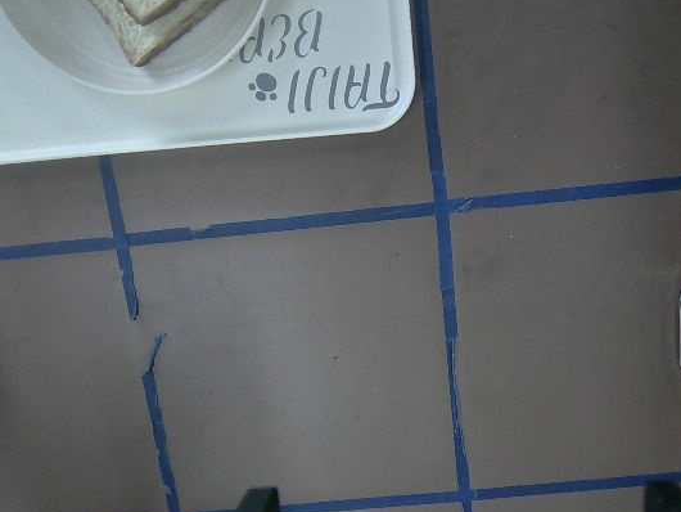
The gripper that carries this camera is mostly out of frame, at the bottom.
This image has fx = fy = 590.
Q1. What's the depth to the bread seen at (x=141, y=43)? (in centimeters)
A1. Approx. 40.0cm

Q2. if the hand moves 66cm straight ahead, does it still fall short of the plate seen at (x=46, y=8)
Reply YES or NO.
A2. NO

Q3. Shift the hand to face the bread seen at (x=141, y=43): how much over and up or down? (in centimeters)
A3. Left 19.7cm; up 19.7cm

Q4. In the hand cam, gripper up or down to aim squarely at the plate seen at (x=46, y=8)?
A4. Up

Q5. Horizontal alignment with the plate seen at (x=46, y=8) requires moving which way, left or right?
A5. Left

